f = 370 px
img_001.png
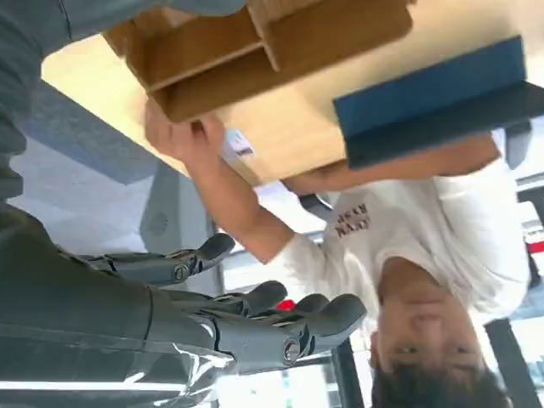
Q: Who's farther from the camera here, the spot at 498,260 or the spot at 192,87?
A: the spot at 498,260
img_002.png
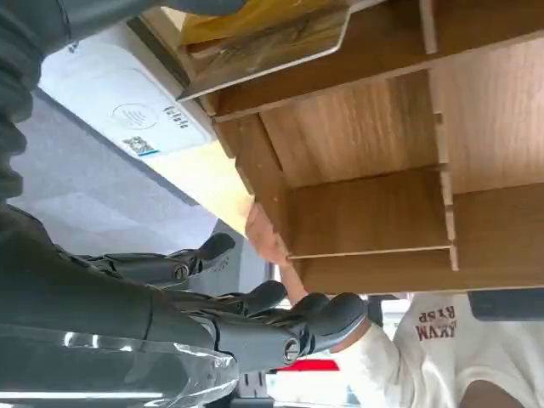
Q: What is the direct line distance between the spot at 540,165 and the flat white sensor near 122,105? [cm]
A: 27.3 cm
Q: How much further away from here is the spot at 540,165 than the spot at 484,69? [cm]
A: 3.0 cm
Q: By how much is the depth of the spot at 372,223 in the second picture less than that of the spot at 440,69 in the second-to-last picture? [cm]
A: 26.3 cm
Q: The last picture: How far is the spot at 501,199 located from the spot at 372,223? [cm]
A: 8.4 cm
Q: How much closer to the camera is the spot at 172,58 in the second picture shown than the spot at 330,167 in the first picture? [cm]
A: 47.2 cm
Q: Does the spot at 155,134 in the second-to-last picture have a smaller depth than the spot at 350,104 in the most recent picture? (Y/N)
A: N
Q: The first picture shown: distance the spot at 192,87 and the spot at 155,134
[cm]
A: 20.5 cm
